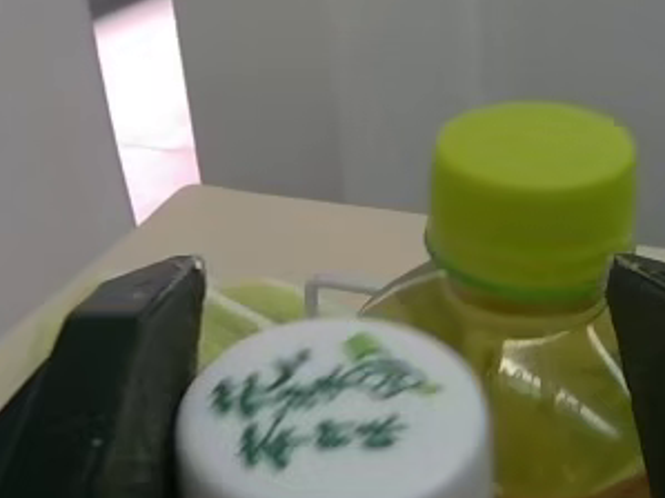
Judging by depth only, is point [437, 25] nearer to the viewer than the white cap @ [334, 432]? no
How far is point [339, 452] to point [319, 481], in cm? 0.3
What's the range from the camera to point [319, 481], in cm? 7.2
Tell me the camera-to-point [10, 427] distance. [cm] 6.8
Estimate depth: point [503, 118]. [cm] 11.1
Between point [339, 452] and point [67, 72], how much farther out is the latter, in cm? 82.8
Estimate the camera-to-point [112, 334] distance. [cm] 7.5
